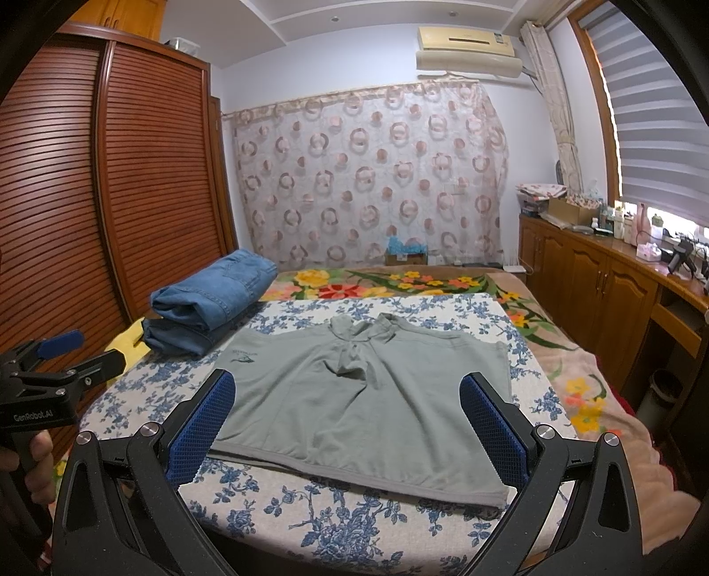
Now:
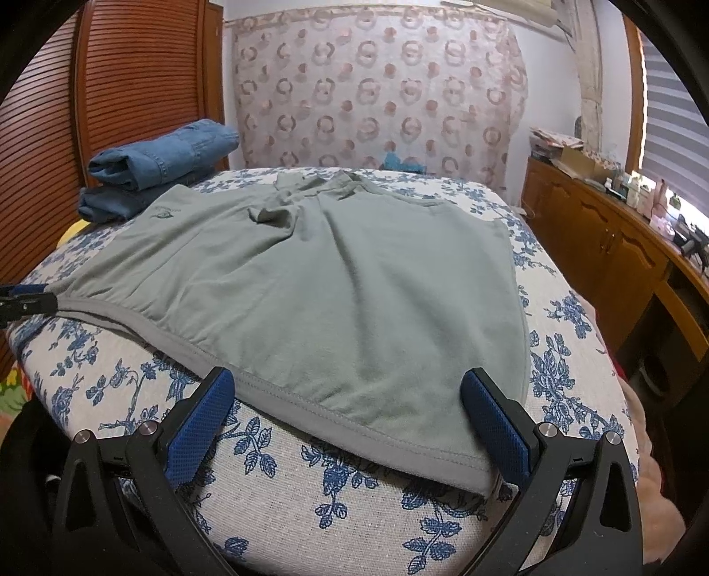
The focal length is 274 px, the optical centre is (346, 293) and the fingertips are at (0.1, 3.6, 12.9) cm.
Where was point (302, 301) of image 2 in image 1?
[393, 435]
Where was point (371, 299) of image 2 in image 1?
[431, 430]
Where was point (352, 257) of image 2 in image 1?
[413, 401]
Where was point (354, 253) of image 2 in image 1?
[413, 397]
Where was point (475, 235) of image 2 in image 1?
[484, 363]
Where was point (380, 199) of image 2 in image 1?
[415, 339]
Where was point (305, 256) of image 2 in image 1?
[383, 403]
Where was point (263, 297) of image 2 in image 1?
[370, 436]
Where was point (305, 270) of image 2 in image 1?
[387, 414]
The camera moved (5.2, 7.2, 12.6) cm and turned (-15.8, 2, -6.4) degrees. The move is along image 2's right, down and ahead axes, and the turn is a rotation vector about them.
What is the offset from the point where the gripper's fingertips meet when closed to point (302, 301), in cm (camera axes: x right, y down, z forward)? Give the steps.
Match in image 1: (393, 435)
Lens distortion: too large to triangulate
Depth: about 15.9 cm
Right of the camera = (x - centre x) * depth / focal length = (302 - 346) * 15.9 / 274 = -2.6 cm
Down from the camera = (y - centre y) * depth / focal length = (301 - 293) * 15.9 / 274 = 0.5 cm
Offset = (right, down, depth) - fingertips = (-2.6, 0.5, 15.9) - (0.1, 3.6, 12.9) = (-2.7, -3.1, 3.0) cm
Between the fingers? no
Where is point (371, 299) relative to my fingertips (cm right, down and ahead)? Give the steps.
Match in image 1: (431, 430)
Lens distortion: too large to triangulate
Depth: about 15.8 cm
Right of the camera = (x - centre x) * depth / focal length = (371 - 346) * 15.8 / 274 = 1.4 cm
Down from the camera = (y - centre y) * depth / focal length = (299 - 293) * 15.8 / 274 = 0.3 cm
Offset = (right, down, depth) - fingertips = (1.4, 0.3, 15.8) - (0.1, 3.6, 12.9) = (1.3, -3.3, 2.9) cm
Between the fingers? no
